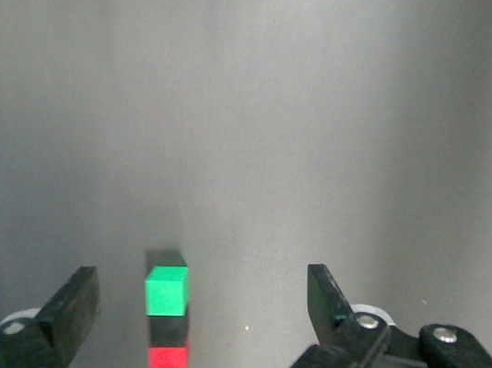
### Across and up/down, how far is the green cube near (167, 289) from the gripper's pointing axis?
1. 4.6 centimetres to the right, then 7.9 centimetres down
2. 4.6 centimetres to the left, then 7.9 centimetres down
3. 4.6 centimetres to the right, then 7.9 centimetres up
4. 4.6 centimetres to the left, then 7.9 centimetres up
2. 4.6 centimetres to the left, then 7.9 centimetres down

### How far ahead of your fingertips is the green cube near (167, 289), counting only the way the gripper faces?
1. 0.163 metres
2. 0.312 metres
1. 0.163 metres

